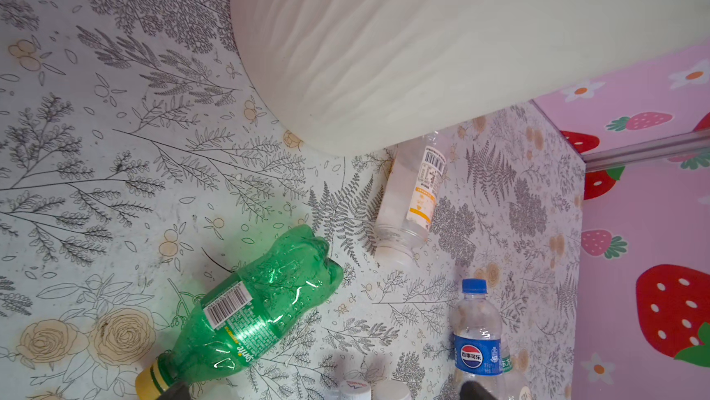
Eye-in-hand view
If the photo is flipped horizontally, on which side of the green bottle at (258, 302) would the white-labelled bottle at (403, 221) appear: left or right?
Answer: left
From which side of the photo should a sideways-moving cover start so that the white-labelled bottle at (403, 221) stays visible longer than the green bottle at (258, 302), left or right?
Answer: left
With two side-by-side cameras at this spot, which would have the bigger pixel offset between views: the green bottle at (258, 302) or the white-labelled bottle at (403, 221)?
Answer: the green bottle
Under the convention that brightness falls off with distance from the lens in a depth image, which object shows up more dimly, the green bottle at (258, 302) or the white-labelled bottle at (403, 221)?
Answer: the white-labelled bottle
